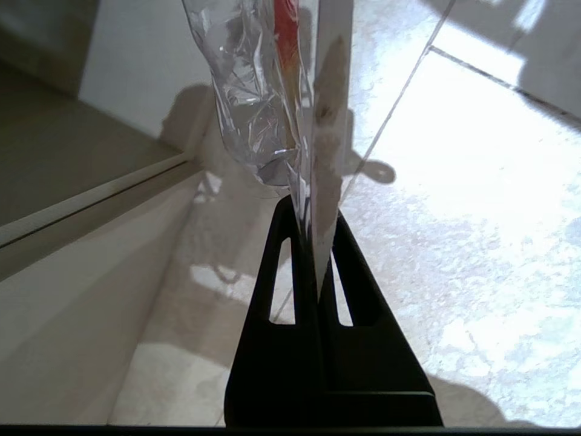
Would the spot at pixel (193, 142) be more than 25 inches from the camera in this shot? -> Nope
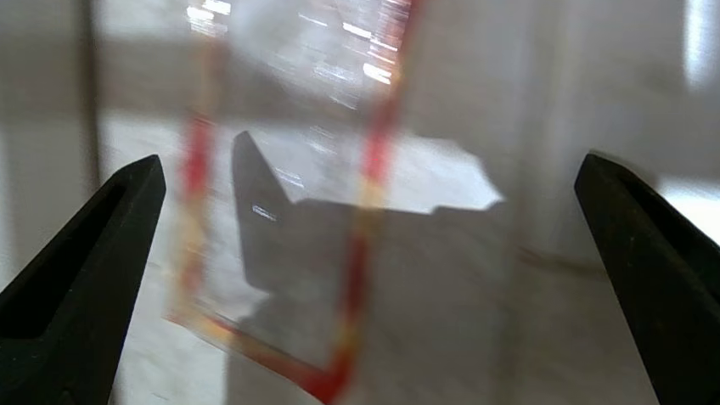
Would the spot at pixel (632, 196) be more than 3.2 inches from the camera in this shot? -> Yep
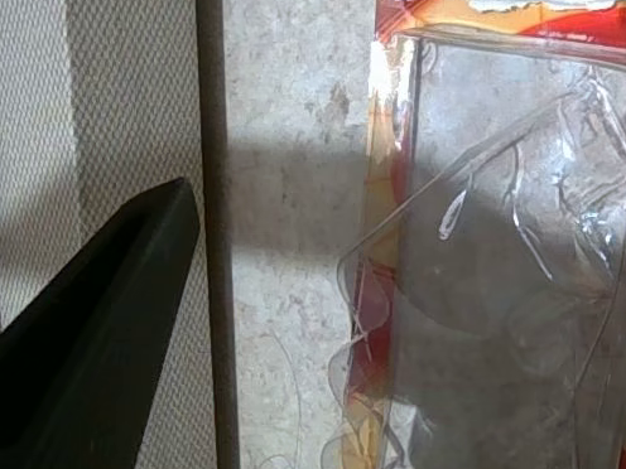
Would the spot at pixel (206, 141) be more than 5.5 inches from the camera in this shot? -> Yep
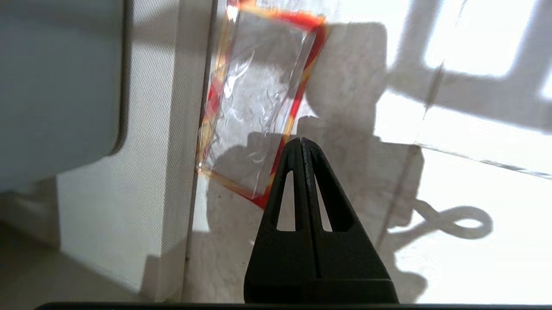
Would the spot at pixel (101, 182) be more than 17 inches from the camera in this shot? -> Nope
